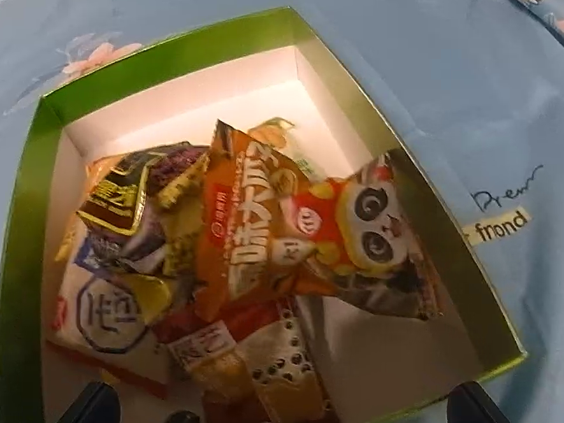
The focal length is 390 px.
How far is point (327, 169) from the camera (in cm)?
24.8
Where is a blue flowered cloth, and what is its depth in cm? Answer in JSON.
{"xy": [473, 57], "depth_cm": 29.5}
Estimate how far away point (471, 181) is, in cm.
23.7
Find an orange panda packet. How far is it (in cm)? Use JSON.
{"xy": [279, 233], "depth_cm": 13.3}
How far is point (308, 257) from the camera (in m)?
0.14
